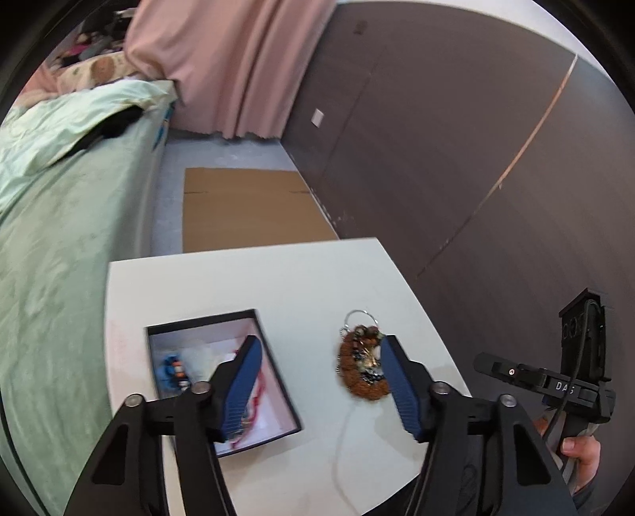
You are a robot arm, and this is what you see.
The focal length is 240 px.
Input: Between the spot at pixel (435, 251) and the spot at pixel (275, 166), what's the distance? Answer in centimetres.
Output: 109.6 centimeters
Input: farther from camera: the spot at pixel (180, 151) than the spot at pixel (391, 354)? (yes/no)
Output: yes
Input: The spot at pixel (435, 251) is how far from the camera? Answer in centimetres.
Output: 70.5 centimeters
Input: the depth at the spot at pixel (166, 328)? Answer in centimetres.
Output: 17.1 centimeters
